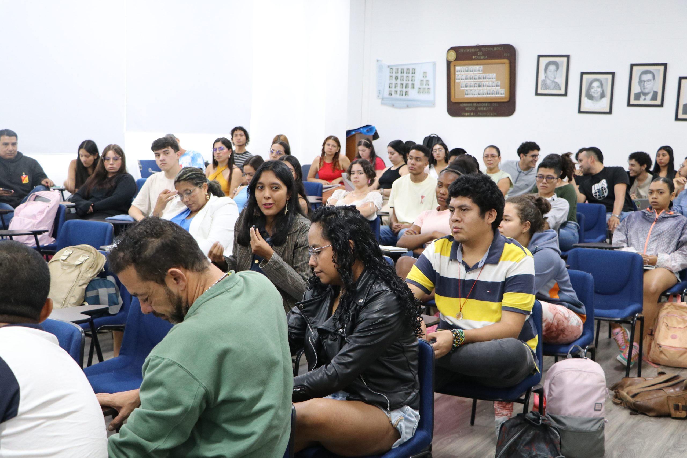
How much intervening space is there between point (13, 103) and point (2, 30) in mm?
774

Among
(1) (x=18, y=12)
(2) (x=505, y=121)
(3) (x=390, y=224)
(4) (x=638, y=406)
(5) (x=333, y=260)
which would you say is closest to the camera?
(5) (x=333, y=260)

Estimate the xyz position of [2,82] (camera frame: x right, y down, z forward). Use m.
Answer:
(-3.73, -1.60, 6.55)

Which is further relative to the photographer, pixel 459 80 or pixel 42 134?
pixel 459 80

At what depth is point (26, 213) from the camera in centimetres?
481

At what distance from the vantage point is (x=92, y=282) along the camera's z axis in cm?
321

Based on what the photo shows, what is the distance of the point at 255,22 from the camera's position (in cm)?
934

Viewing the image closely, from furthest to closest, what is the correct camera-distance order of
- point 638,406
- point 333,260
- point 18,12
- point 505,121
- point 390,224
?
point 505,121 → point 18,12 → point 390,224 → point 638,406 → point 333,260

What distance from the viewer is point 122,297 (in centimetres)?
311

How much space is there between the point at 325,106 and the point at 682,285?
6.10m

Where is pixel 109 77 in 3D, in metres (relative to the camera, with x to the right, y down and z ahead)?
(-2.94, -1.91, 7.52)

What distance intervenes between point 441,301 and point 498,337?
1.03 feet

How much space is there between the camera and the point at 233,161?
6.79 metres

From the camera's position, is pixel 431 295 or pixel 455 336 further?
pixel 431 295

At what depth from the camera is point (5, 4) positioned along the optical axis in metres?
6.47

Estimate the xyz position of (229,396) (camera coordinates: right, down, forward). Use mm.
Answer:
(-234, 344, 1229)

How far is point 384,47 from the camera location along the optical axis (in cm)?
958

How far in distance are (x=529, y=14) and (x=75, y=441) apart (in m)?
8.58

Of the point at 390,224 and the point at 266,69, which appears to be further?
the point at 266,69

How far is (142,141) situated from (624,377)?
654cm

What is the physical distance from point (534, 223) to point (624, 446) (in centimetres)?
113

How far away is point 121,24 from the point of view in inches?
298

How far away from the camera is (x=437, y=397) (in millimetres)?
3434
